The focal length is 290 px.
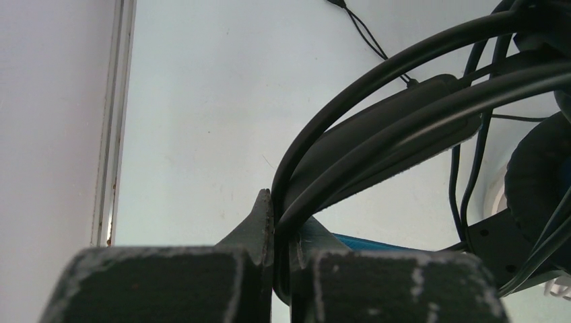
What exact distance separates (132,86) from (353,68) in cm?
35.8

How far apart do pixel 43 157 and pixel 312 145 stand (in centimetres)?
46.7

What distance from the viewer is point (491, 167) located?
1.316 ft

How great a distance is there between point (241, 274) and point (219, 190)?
410 millimetres

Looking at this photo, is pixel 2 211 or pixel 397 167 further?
pixel 2 211

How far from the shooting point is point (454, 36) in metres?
0.078

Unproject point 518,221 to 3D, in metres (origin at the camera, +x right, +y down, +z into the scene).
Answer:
(0.131, 0.034, 0.162)

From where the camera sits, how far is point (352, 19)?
44.6 cm

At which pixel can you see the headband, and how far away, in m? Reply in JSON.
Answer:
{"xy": [377, 122], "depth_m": 0.090}

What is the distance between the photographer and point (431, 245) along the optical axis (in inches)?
15.66

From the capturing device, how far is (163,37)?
477 millimetres

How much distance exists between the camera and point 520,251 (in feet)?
0.545

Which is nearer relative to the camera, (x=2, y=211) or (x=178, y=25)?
(x=2, y=211)

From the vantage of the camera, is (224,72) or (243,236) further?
(224,72)

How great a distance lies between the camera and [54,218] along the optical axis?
1.399 ft

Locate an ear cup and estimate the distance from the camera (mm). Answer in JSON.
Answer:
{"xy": [539, 182], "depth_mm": 156}

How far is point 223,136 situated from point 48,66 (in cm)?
26.6

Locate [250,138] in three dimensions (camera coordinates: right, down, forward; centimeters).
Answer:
(-5.6, -3.6, 44.2)

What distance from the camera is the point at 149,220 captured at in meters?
0.443
